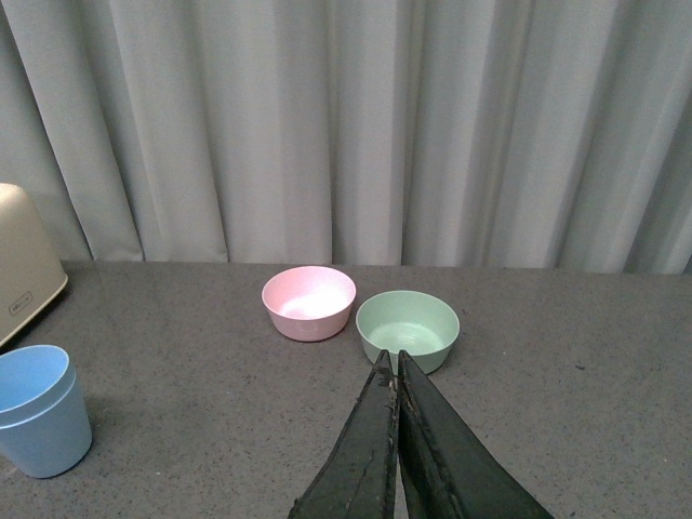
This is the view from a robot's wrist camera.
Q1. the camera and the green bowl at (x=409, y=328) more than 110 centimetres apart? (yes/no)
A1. no

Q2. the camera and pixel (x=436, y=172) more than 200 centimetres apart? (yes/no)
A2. no

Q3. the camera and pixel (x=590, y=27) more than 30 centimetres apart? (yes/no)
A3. yes

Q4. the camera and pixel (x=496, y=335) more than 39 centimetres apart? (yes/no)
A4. yes

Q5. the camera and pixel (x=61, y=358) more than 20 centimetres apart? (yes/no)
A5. yes

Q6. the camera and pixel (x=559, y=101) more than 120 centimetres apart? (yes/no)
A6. no

